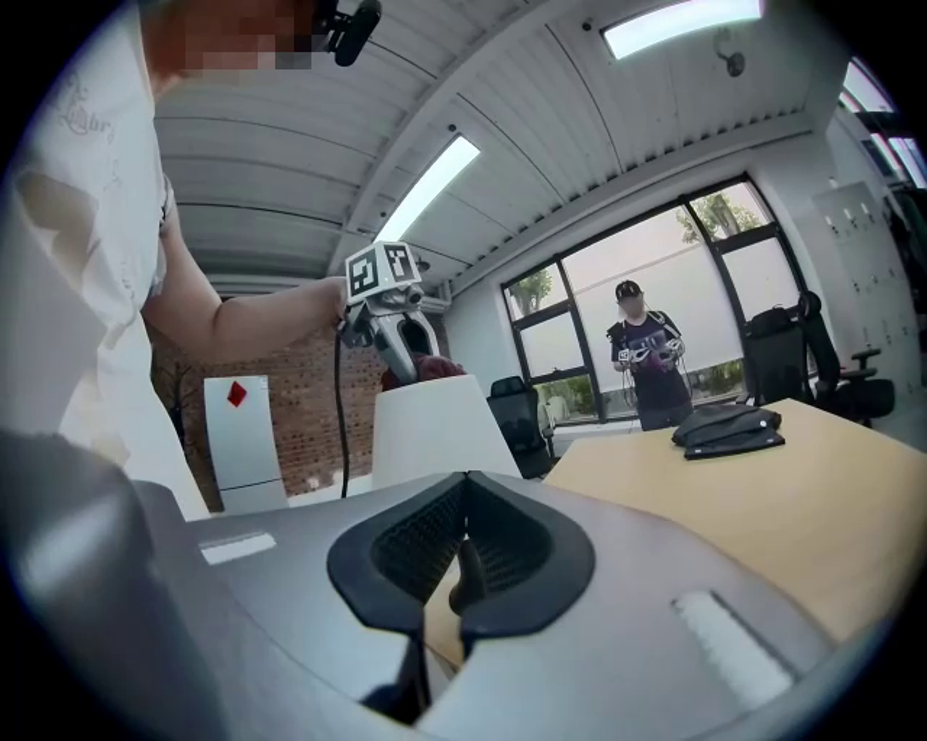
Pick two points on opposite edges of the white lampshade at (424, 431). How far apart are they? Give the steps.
Physical size ~ 15.2 cm
Opposite edges: (374, 436), (497, 425)
Size in the image = sqrt((497 - 374)**2 + (436 - 425)**2) = 123 px
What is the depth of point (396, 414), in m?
0.242
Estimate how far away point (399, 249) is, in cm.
27.0
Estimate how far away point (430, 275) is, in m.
3.223
